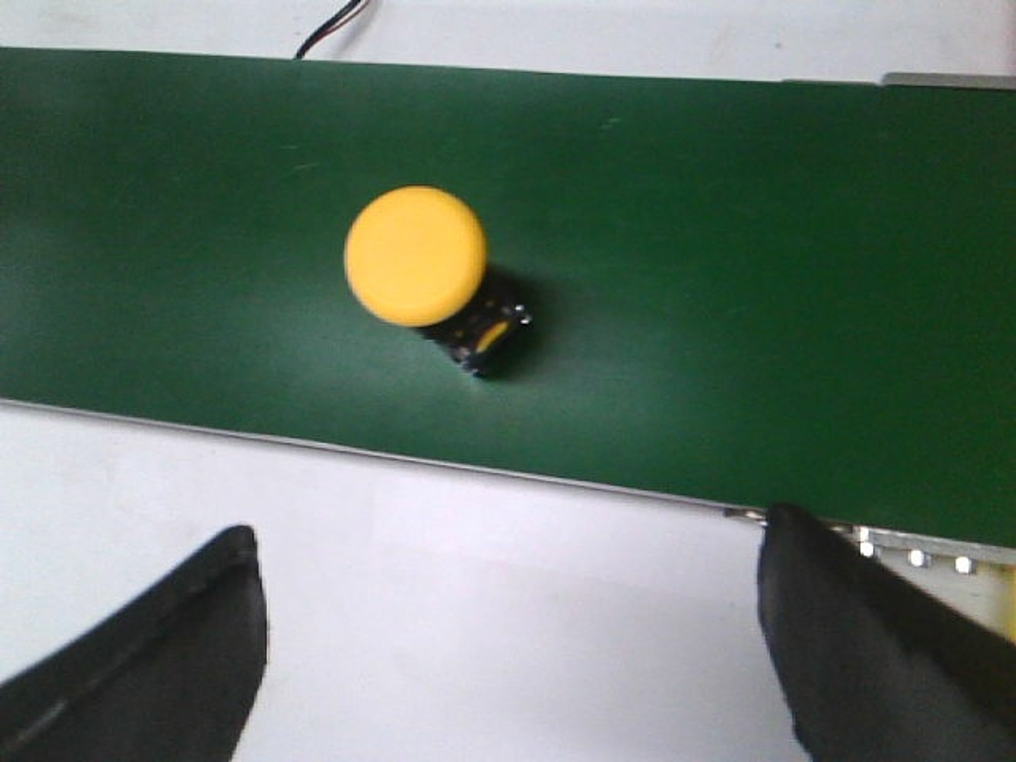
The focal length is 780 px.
Query: Looking at the picture, what's the actual width of the yellow button (centimeters)?
Result: 3.6 cm.
Query: Work out how far the yellow button is from the camera's viewpoint. I need it in centimeters.
Result: 19.6 cm.
